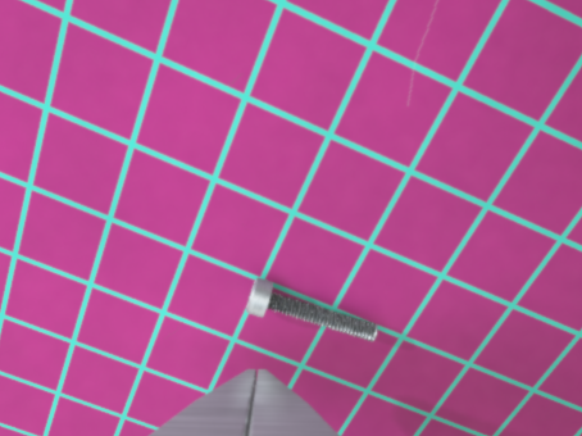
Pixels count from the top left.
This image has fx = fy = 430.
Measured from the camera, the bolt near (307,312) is 17.9 cm away.
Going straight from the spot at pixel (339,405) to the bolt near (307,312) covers 6.2 cm.
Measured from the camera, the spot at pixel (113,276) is 18.9 cm away.
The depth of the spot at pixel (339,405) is 20.9 cm.
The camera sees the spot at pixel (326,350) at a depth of 19.8 cm.
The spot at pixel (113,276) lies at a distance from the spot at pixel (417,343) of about 13.8 cm.
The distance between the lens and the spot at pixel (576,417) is 20.5 cm.
